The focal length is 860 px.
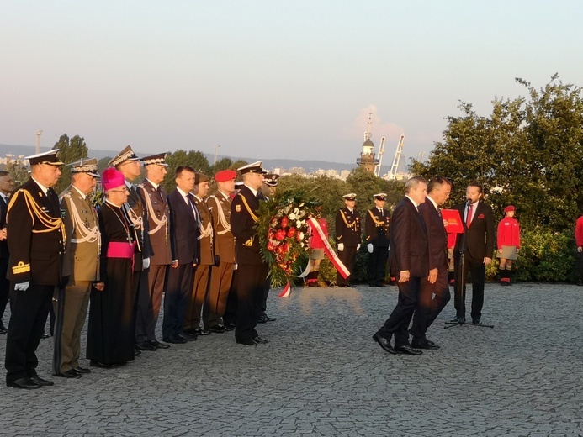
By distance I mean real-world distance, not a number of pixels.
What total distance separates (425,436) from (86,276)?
3.94 meters

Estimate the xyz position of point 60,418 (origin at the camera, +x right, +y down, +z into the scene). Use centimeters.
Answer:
(-181, 157, 677)

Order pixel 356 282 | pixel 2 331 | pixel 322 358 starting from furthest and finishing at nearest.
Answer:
pixel 356 282, pixel 2 331, pixel 322 358

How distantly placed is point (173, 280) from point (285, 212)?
1693mm

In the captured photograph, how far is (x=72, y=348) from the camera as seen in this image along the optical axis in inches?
339

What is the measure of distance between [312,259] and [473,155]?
11.4 metres

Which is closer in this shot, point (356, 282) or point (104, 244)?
point (104, 244)

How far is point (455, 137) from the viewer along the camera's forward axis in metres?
28.6

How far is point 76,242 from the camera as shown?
8656 mm

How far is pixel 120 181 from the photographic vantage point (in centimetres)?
920

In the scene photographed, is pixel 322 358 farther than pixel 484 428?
Yes

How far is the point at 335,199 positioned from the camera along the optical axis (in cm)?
7031

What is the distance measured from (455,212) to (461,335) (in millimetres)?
2083

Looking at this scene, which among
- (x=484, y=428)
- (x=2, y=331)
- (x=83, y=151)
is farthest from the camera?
(x=83, y=151)

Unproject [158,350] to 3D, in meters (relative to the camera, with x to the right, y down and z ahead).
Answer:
(-1.57, 1.56, 10.17)

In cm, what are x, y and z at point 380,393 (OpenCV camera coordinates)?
(82, 161, 789)

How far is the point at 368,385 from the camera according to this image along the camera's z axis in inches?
325

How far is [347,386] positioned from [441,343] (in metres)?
3.20

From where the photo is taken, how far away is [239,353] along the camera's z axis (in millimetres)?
10016

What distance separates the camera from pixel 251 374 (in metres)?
8.72

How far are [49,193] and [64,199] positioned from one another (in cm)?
37

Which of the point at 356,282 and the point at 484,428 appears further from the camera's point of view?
the point at 356,282

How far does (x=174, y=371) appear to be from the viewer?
8852mm
